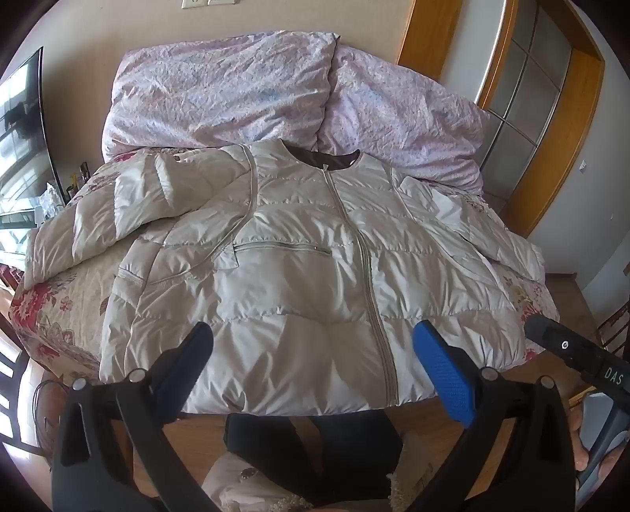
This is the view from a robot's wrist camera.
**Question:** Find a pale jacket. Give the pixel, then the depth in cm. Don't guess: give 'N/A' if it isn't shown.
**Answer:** 299,272, 26.0 centimeters

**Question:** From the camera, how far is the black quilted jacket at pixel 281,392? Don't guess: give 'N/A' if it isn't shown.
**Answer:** N/A

